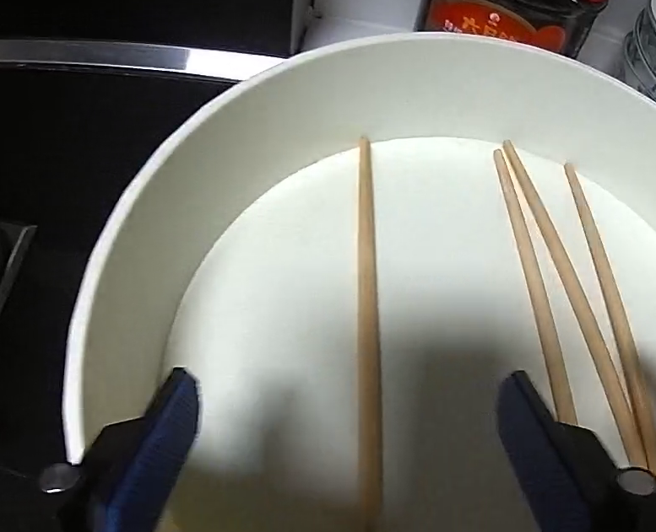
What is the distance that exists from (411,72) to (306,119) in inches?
2.05

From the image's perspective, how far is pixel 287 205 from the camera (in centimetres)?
22.0

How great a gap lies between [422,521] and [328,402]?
5.4 cm

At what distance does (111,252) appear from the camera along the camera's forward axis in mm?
141

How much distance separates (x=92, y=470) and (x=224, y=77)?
26.6cm

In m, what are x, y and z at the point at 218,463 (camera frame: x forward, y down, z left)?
(0.166, 0.067, 0.038)

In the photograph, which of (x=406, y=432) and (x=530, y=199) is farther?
(x=530, y=199)

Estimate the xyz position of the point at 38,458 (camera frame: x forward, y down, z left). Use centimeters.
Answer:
(17.9, 8.0, 11.9)

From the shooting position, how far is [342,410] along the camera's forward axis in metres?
0.179

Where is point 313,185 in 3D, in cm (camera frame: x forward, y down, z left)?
(22.6, -3.5, 0.6)

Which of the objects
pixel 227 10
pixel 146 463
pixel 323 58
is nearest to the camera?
pixel 146 463

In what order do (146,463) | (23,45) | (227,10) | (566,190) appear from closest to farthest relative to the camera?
(146,463) → (566,190) → (227,10) → (23,45)

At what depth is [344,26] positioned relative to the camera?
329 mm

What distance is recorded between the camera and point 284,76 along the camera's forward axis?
0.186 meters

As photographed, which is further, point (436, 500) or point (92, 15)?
point (92, 15)

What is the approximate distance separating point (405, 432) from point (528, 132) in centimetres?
15.9

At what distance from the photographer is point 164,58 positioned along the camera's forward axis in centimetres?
29.7

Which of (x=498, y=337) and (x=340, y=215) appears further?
(x=340, y=215)

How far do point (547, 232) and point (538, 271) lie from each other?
0.022 m

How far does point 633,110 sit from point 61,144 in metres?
0.304

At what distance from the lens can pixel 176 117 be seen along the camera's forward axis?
279 millimetres

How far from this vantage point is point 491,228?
22.4 centimetres

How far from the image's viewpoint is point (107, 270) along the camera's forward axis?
0.139 m
